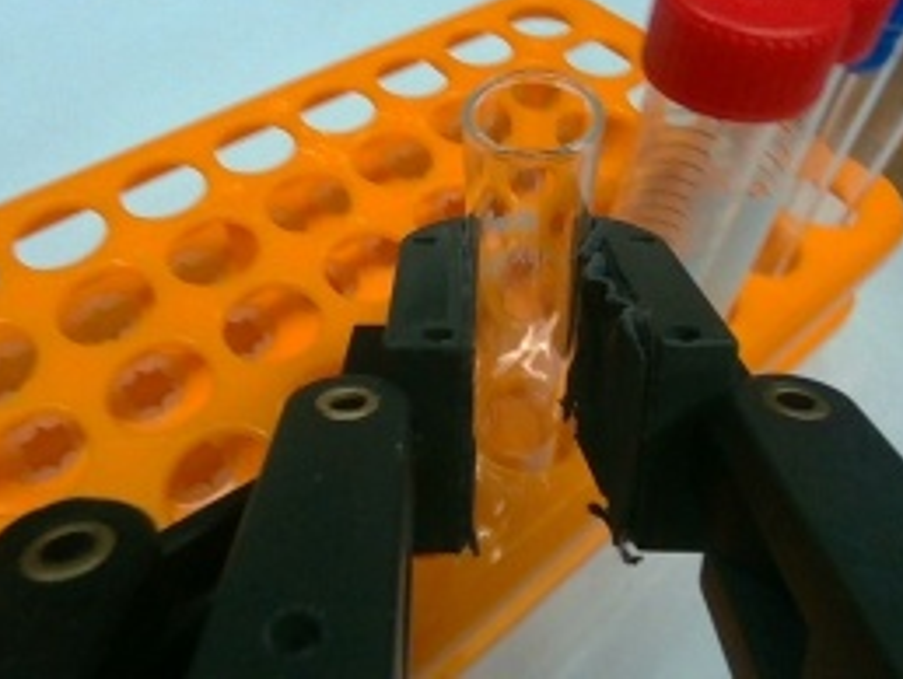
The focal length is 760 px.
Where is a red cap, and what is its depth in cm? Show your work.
Location: (747, 33)
Edge pixels: (652, 11), (839, 58)
Size in the image = sqrt((839 - 652)^2 + (58 - 11)^2) = 193 px
True size ≈ 2.0 cm
Depth = focal length * true size / size in the image = 760 * 2.0 / 193 = 7.9 cm
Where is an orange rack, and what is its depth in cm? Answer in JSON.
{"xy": [61, 355], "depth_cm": 13.6}
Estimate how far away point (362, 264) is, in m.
0.157
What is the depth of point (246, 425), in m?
0.128
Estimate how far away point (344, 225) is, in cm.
15.8
